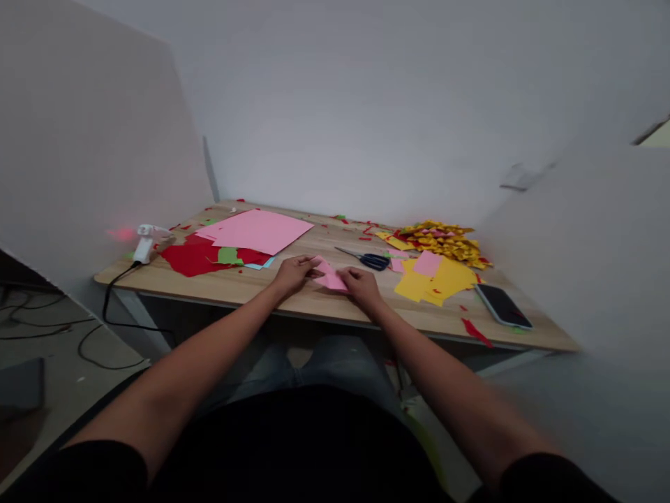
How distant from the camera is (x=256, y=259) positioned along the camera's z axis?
20.42 inches

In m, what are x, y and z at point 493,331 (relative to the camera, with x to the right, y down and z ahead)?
(0.327, 0.221, 0.490)

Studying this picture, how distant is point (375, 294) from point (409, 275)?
0.751 feet

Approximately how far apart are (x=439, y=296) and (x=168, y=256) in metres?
0.656

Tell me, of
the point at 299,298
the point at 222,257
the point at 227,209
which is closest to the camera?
the point at 299,298

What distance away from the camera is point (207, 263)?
466 mm

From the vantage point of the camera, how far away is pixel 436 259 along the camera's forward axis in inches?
27.76

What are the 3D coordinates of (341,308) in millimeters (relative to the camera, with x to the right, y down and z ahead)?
(12, 152, 440)

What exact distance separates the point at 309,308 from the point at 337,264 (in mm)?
179

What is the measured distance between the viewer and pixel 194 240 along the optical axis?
539mm

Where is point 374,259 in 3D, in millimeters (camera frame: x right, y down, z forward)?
(111, 31, 639)

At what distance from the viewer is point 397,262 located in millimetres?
664

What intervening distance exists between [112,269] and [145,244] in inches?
3.22

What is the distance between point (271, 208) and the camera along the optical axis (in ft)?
2.702

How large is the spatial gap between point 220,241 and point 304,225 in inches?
11.53

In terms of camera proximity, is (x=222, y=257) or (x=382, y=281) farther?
(x=382, y=281)

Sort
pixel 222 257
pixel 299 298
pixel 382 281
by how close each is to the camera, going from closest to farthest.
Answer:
1. pixel 299 298
2. pixel 222 257
3. pixel 382 281

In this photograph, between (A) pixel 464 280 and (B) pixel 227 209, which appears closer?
(A) pixel 464 280

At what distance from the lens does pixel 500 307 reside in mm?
564

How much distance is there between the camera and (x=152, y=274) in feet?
1.366

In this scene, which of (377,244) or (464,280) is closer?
(464,280)

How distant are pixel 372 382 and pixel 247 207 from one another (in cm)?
76.3

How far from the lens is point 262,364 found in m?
0.408
